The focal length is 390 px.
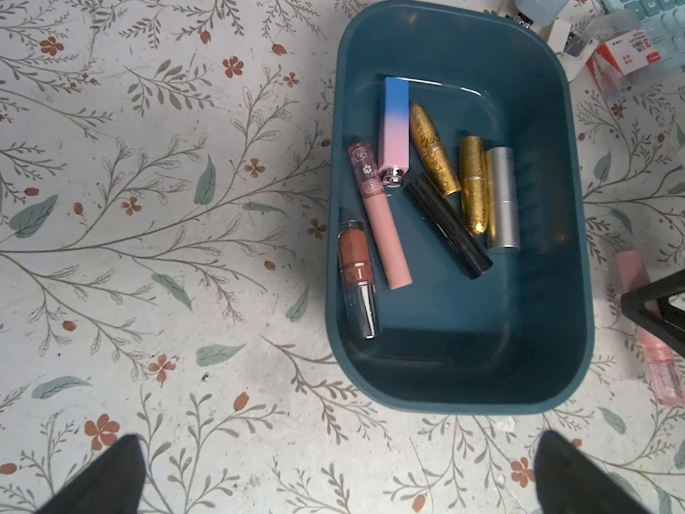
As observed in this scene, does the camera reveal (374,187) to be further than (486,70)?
No

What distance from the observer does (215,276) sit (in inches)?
10.65

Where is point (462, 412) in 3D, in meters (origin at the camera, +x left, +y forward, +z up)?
(-0.065, 0.222, -0.078)

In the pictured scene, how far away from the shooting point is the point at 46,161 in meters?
0.261

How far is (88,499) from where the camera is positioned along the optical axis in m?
0.076

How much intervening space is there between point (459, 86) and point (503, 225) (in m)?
0.116

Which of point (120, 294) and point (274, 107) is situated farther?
point (274, 107)

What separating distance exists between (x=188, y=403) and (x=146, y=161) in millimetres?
156

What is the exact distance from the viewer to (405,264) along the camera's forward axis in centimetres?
28.0

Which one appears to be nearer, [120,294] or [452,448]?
[120,294]

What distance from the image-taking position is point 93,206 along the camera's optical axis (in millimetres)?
262

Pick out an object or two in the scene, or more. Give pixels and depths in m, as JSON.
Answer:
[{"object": "pink lipstick", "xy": [631, 271], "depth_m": 0.313}, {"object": "teal storage box", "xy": [455, 347], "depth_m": 0.292}]

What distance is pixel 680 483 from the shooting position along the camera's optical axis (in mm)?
310

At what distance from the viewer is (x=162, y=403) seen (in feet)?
0.828

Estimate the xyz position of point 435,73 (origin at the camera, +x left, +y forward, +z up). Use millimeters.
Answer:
(-76, 315, 141)

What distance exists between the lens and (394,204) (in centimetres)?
30.1

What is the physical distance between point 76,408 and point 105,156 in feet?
0.503

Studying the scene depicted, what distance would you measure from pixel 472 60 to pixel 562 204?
124 mm
